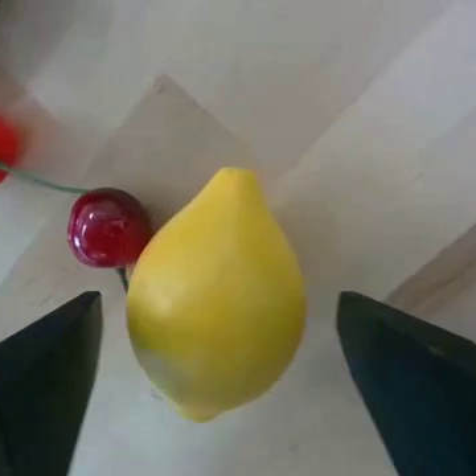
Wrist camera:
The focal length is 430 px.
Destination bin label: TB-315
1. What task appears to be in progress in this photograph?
The gripper appears to be positioned to grasp the lemon.
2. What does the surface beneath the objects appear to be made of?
Wood or wood-look flooring
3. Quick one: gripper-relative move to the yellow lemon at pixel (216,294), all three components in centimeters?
0.6 centimeters to the left / 1.6 centimeters up / 2.0 centimeters back.
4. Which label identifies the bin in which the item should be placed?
The item should be placed in the bin labelled TB-315.
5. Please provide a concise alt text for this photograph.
A yellow lemon and a dark red cherry lie on a pale surface between two dark gripper fingers.
